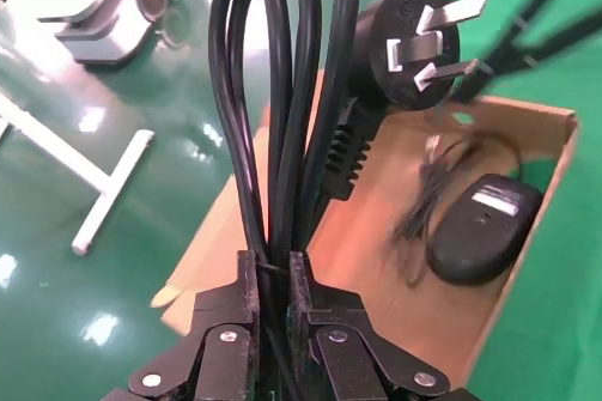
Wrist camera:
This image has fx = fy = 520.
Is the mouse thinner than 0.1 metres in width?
yes
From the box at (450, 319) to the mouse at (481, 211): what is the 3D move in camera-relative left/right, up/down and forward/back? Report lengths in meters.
0.025 to the right, 0.084 up, 0.002 forward
